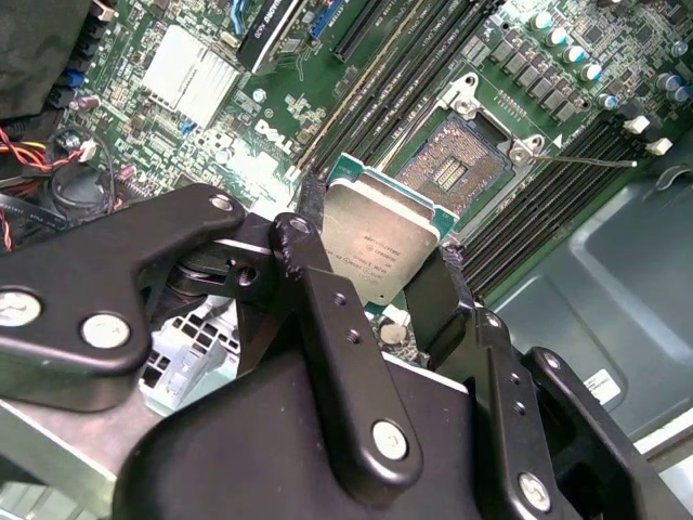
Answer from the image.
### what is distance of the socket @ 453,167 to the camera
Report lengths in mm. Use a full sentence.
Looking through the camera, the socket @ 453,167 is about 268 mm away.

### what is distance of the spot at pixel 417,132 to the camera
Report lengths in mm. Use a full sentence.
Looking through the camera, the spot at pixel 417,132 is about 260 mm away.

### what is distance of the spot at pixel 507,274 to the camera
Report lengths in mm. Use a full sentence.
Looking through the camera, the spot at pixel 507,274 is about 296 mm away.

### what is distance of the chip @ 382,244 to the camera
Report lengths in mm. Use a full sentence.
Looking through the camera, the chip @ 382,244 is about 148 mm away.

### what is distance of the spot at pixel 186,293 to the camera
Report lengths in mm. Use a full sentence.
Looking through the camera, the spot at pixel 186,293 is about 104 mm away.

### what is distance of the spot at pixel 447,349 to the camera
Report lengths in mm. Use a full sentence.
Looking through the camera, the spot at pixel 447,349 is about 123 mm away.

